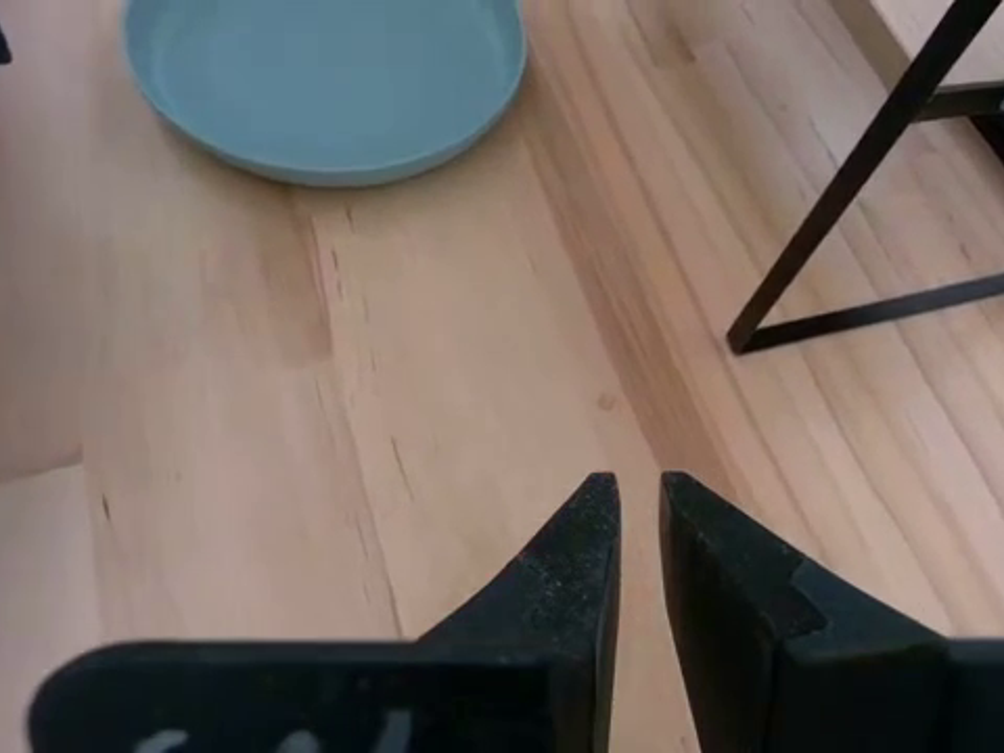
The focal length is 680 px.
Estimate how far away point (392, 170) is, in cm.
29.7
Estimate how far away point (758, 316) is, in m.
0.277
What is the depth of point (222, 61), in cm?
32.4
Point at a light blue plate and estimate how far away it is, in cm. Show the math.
Position in the image: (337, 93)
Edges: (143, 93), (513, 93)
Apparent size = 513 - 143 = 370 px
Real size: about 16.5 cm
Depth = focal length * real size / apparent size = 680 * 16.5 / 370 = 30.3 cm
